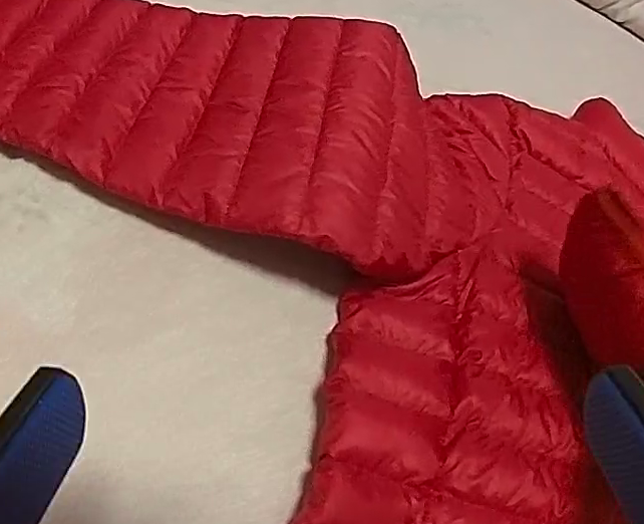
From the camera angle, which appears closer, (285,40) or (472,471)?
(472,471)

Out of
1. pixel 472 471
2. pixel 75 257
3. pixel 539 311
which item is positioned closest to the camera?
pixel 472 471

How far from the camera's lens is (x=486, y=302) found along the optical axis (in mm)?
303

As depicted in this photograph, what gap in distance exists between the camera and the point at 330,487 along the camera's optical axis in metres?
0.222

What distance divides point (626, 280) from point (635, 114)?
360 millimetres

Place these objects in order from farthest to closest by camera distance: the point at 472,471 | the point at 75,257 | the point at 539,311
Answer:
1. the point at 539,311
2. the point at 75,257
3. the point at 472,471

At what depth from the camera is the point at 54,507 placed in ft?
0.674

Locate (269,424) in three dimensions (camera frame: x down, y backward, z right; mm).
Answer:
(69, -255, -22)

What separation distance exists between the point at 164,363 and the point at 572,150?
0.305 m

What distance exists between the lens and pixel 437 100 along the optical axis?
15.16 inches

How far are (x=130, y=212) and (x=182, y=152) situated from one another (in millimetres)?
39

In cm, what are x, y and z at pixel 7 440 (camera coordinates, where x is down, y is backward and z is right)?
(2.8, -8.4, -4.8)

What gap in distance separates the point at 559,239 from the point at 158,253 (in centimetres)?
22.9

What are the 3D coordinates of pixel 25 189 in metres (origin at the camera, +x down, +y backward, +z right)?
(-0.034, -0.282, -0.149)

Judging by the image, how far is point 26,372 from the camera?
9.12 inches

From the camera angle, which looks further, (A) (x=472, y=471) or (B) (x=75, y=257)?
(B) (x=75, y=257)

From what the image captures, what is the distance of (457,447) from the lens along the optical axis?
0.247 metres

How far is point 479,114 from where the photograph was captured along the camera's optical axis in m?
0.388

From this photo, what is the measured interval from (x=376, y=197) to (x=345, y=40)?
101mm

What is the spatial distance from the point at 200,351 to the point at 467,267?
144 mm

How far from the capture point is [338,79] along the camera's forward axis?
1.018 feet

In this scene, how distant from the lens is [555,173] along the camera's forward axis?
0.385m

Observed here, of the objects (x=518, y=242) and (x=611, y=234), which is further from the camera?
(x=518, y=242)
